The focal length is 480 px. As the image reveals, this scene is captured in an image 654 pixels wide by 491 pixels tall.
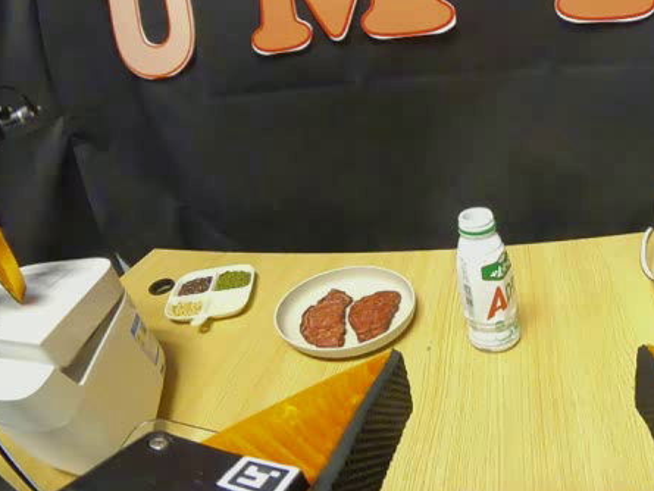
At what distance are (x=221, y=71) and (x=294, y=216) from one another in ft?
1.155

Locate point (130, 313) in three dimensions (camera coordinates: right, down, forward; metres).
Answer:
(-0.260, 0.108, 0.560)

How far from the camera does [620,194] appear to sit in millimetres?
667

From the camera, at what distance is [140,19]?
0.861m

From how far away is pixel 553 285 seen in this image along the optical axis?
0.595 meters

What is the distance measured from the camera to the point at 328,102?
781mm

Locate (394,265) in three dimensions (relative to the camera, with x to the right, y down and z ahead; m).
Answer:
(0.110, 0.037, 0.776)

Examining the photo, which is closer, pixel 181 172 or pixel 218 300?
pixel 218 300

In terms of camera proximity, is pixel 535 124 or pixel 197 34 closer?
pixel 535 124

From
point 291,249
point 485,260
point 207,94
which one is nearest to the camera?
point 485,260

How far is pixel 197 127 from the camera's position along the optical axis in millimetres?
942

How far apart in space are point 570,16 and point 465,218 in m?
0.404

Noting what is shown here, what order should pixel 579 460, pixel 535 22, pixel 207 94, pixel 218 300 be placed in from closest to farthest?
1. pixel 579 460
2. pixel 535 22
3. pixel 218 300
4. pixel 207 94

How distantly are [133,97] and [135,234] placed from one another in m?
0.432

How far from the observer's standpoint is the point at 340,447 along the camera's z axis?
0.108 metres

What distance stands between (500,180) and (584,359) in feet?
1.301

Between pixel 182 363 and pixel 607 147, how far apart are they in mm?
766

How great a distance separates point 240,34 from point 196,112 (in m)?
0.217

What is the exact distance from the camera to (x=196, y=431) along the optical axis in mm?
532

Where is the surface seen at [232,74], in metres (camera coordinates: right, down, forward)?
(-0.197, -0.342, 0.829)

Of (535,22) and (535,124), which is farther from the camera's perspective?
(535,124)

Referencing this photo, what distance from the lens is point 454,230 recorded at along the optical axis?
83.2 cm

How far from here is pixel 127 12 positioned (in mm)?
868
